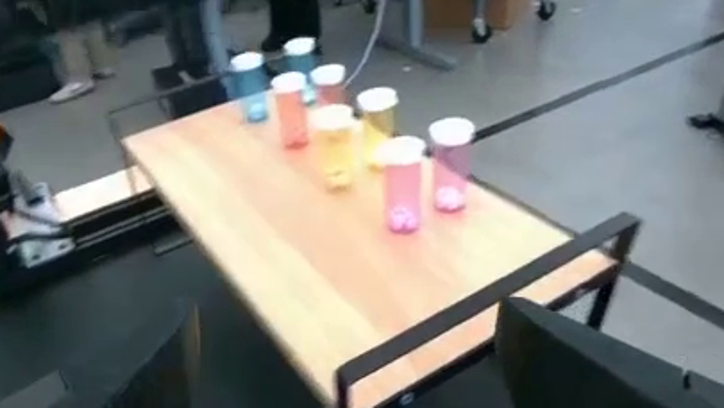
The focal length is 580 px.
depth at the spot at pixel (x=242, y=272): 37.4 cm.
straight-line distance the spot at pixel (x=556, y=145) to the spot at pixel (x=365, y=360): 246.8 cm.
sensor-to-spot at pixel (x=365, y=360) distance: 26.4 cm.
depth reading for the spot at pixel (x=238, y=233): 41.1 cm.
distance camera to the spot at pixel (x=226, y=380): 47.9 cm.
distance between the spot at pixel (x=238, y=233) and the spot at pixel (x=133, y=72): 355.3 cm.
less depth (the spot at pixel (x=556, y=145) vs the spot at pixel (x=631, y=330)): The spot at pixel (x=631, y=330).
the spot at pixel (x=133, y=72) depth (from camera): 356.8 cm.
